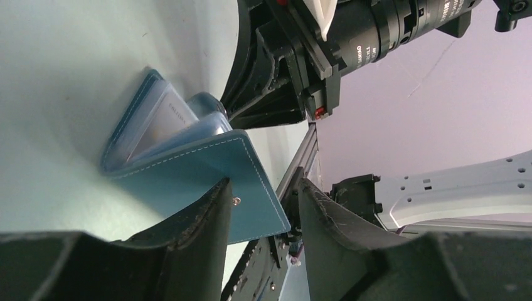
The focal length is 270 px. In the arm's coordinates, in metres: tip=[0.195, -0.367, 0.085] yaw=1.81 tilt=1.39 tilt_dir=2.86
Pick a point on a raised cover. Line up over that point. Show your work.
Raised cover: pixel (201, 172)
Going straight down, the gripper lands at: (259, 183)
Gap right in the picture ≈ -0.020 m
Gap up in the picture ≈ 0.006 m
Picture right, in the arm's axes = (cos(yaw), sin(yaw)) = (cos(1.81), sin(1.81)) = (-0.237, 0.972)
Picture up, in the arm's axes = (-sin(yaw), cos(yaw)) = (-0.972, -0.237)
Move = gap right × picture right + gap up × picture up = -0.020 × (-0.237, 0.972) + 0.006 × (-0.972, -0.237) = (-0.001, -0.021) m
Goal = tip + move = (0.195, -0.367) + (-0.001, -0.021) = (0.194, -0.388) m
Length of the move = √((-0.001)² + (-0.021)²) = 0.021 m
Lined up before moving (within 0.02 m)? 0.021 ≥ 0.02, so no
